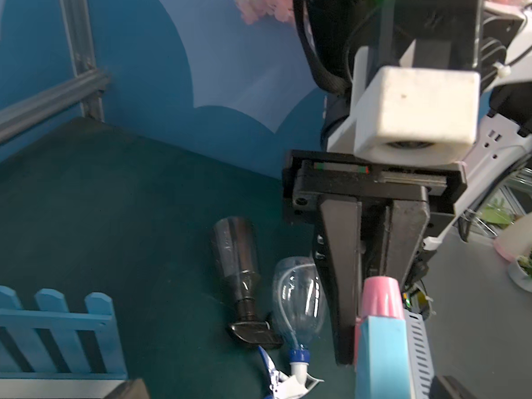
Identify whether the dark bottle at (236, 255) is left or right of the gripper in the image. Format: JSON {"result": "left"}
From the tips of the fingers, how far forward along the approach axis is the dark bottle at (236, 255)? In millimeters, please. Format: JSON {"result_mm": 307}
